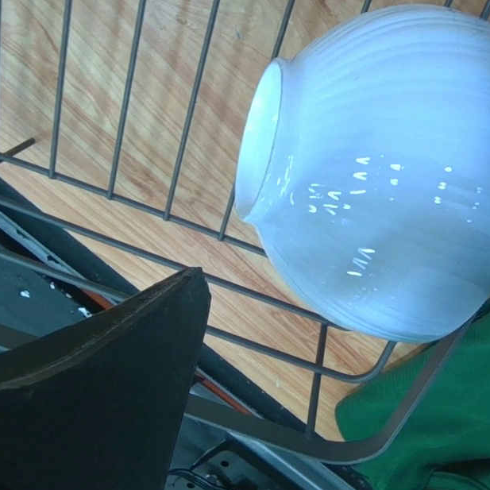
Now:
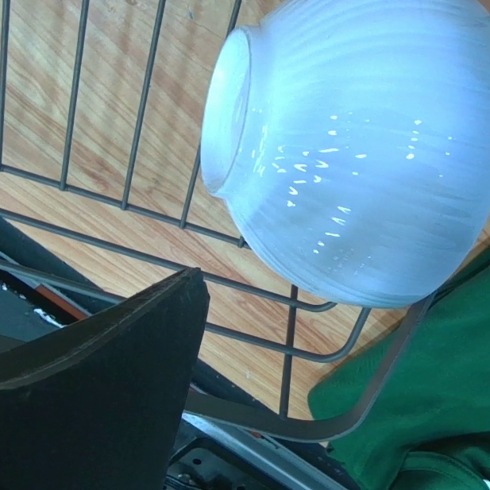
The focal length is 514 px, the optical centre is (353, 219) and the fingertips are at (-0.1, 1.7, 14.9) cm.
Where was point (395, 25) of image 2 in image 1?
[426, 69]
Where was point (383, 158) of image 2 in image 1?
[408, 203]
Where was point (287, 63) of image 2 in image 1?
[317, 102]
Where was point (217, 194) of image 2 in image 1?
[246, 220]
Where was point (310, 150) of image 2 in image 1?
[336, 191]
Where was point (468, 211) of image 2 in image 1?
[489, 260]
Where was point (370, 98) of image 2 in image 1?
[397, 143]
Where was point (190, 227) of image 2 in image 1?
[228, 240]
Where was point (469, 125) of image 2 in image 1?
out of view
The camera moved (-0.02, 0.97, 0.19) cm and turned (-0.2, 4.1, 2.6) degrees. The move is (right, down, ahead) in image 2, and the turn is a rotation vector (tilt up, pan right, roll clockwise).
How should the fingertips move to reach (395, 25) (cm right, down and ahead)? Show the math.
Match in image 1: (426, 69)
Lens distortion: small
Corrected for the turn = (426, 69) rotated by (0.2, -4.1, -2.6) degrees = (382, 66)
Disparity in y = 66 - 25 = 41 px
Pixels from centre = 66 - 219 = -153 px
Depth = (focal length × move down - pixels from centre × move ahead) / disparity = (514 × 0.97 - (-153) × 0.19) / 41 = (498.58 - (-29.07)) / 41 = 527.65 / 41 = 12.9 cm
Right of the camera = (x - centre x) × depth / focal length = (395 - 353) × 12.9 / 514 = 1.1 cm
Down from the camera = (y - centre y) × depth / focal length = (25 - 219) × 12.9 / 514 = -4.9 cm
From the fingertips = (right, down, depth) - fingertips = (1.1, -4.9, 12.9) - (-0.1, 1.7, 14.9) = (1.2, -6.6, -2.0) cm
Between the fingers? no
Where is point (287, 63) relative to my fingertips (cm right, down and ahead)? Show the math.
Match in image 1: (317, 102)
Lens distortion: small
Corrected for the turn = (317, 102) rotated by (0.2, -4.1, -2.6) degrees = (274, 102)
Disparity in y = 102 - 63 = 39 px
Pixels from centre = 102 - 219 = -117 px
Depth = (focal length × move down - pixels from centre × move ahead) / disparity = (514 × 0.97 - (-117) × 0.19) / 39 = (498.58 - (-22.23)) / 39 = 520.81 / 39 = 13.4 cm
Right of the camera = (x - centre x) × depth / focal length = (287 - 353) × 13.4 / 514 = -1.7 cm
Down from the camera = (y - centre y) × depth / focal length = (63 - 219) × 13.4 / 514 = -4.1 cm
From the fingertips = (right, down, depth) - fingertips = (-1.7, -4.1, 13.4) - (-0.1, 1.7, 14.9) = (-1.6, -5.8, -1.5) cm
Between the fingers? no
